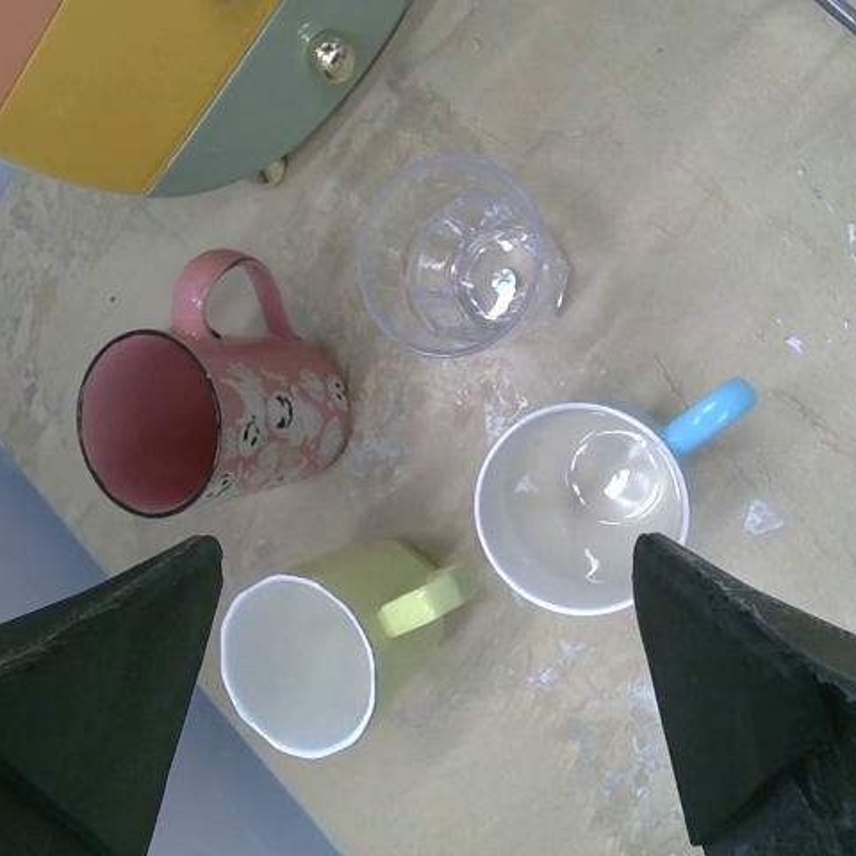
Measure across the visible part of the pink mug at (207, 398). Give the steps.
Actual size ≈ 12.5 cm
Edge pixels: (95, 477), (296, 338)
Apparent size = √((296 - 95)² + (477 - 338)²) = 244 px
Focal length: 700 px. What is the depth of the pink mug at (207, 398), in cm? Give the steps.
Distance = focal length × actual size / apparent size = 700 × 12.5 / 244 = 35.9 cm
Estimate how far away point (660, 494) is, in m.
0.354
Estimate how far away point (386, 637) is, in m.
0.303
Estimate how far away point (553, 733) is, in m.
0.387
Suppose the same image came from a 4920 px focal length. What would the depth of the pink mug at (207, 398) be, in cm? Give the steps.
Distance = focal length × actual size / apparent size = 4920 × 12.5 / 244 = 252.0 cm
